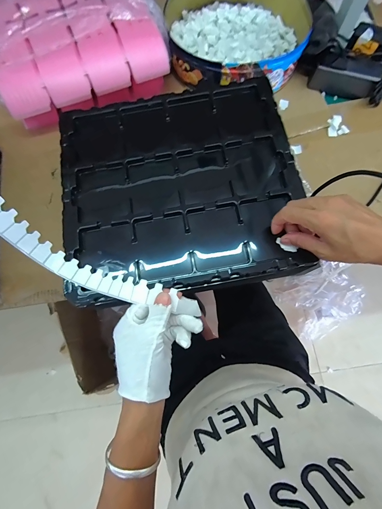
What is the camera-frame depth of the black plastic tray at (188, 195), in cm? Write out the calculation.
Edge pixels: (60, 182), (303, 184)
Real size parallel to the image plane ≈ 38.8 cm
Apparent size = √((303 − 60)² + (184 − 182)²) = 243 px
Focal length ≈ 240 px
Depth = focal length × real size ÷ apparent size = 240 × 38.8 ÷ 243 = 38.3 cm
